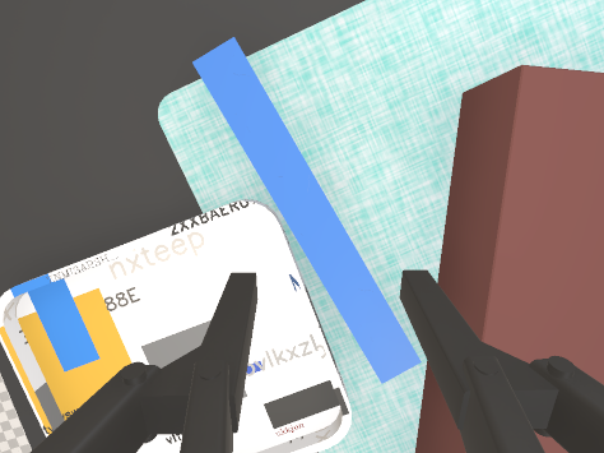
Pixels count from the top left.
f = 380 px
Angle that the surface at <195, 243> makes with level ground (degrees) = 0°
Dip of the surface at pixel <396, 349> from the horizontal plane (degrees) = 0°
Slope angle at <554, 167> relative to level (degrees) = 0°
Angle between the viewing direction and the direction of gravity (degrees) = 8°
